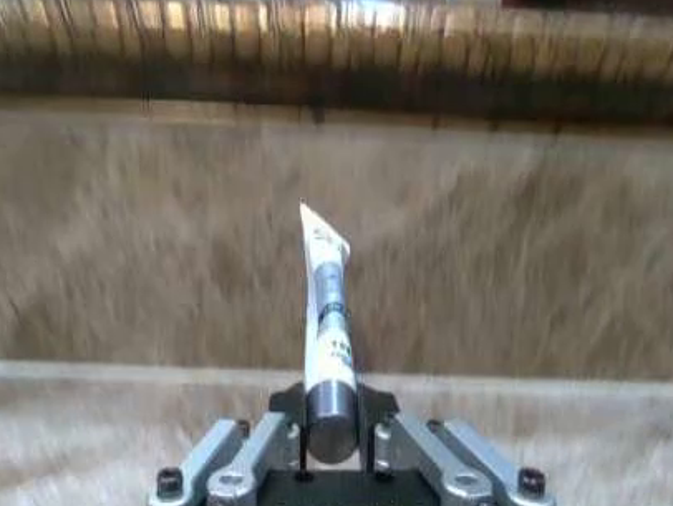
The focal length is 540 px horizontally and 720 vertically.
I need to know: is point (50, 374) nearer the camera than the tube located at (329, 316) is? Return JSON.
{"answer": false}

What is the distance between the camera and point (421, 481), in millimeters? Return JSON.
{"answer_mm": 146}

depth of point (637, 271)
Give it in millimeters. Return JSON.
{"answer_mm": 354}

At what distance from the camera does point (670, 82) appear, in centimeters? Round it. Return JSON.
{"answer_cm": 33}

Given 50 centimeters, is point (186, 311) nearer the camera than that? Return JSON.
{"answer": true}

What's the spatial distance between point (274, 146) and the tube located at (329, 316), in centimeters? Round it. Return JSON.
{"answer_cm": 12}

